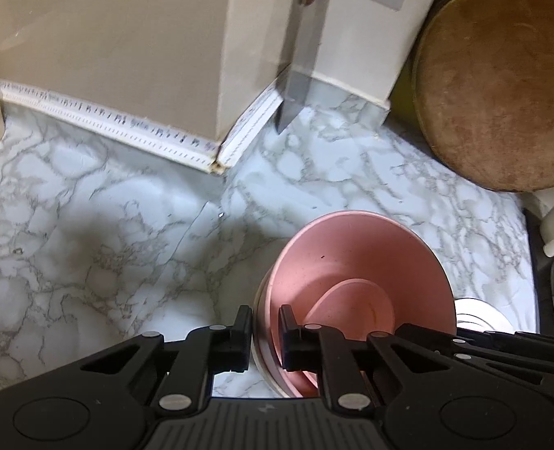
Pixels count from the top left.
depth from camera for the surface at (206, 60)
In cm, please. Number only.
20.4
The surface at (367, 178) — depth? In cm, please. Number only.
39.7
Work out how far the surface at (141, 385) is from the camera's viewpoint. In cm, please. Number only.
6.5
